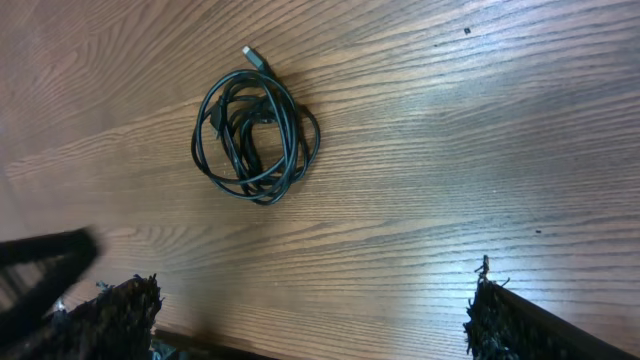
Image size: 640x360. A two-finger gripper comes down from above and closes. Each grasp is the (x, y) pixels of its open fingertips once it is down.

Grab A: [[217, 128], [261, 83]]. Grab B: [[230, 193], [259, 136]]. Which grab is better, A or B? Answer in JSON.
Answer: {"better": "B", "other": "too_narrow"}

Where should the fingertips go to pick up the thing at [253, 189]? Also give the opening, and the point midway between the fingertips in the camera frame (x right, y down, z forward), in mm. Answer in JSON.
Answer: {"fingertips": [[212, 81], [264, 134]], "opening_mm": 85, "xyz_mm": [-85, -76, 347]}

